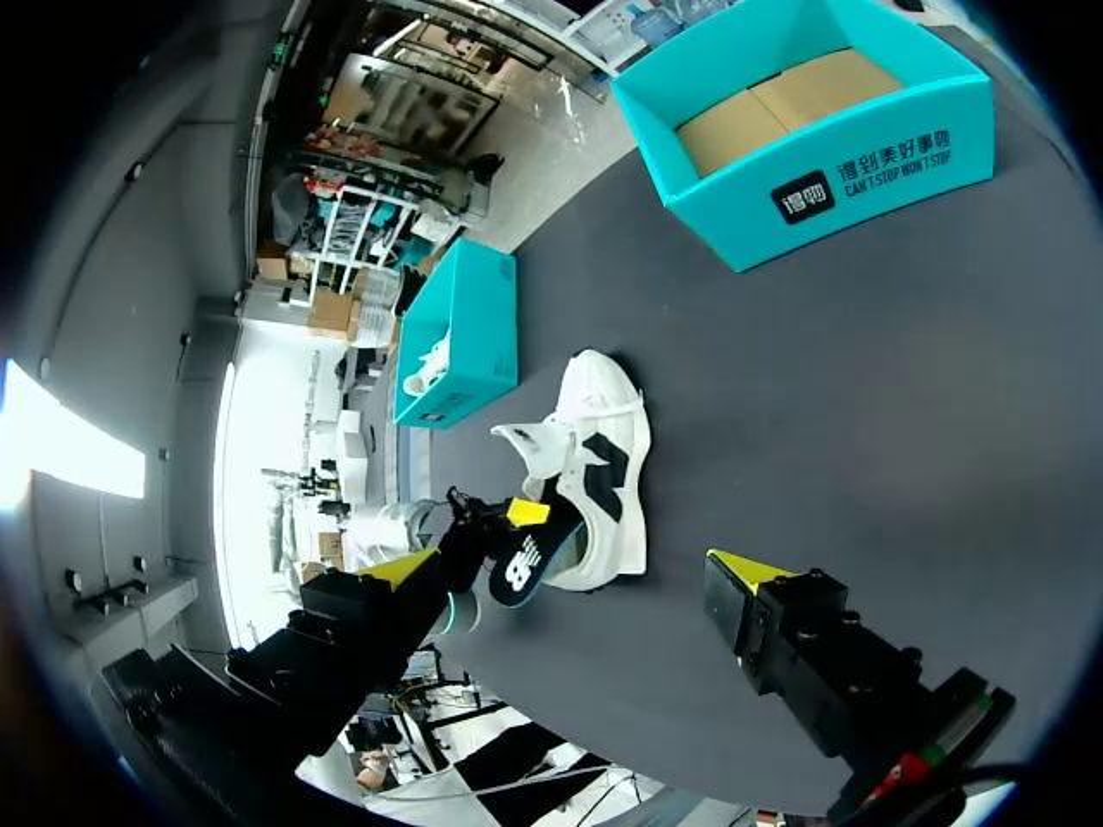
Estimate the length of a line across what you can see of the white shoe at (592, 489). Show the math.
Real span ≈ 22.4 cm
Edges: (560, 396), (621, 573)
Span in pixels = √((621 − 560)² + (573 − 396)²) = 187 px
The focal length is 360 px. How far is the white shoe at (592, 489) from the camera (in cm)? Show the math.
Depth = focal length × real span / span in pixels = 360 × 22.4 / 187 = 43.1 cm
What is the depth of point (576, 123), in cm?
200.4
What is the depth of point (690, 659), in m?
0.337
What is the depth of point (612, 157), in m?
1.682
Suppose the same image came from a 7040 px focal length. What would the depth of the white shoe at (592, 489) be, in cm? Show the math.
Depth = focal length × real span / span in pixels = 7040 × 22.4 / 187 = 843.3 cm
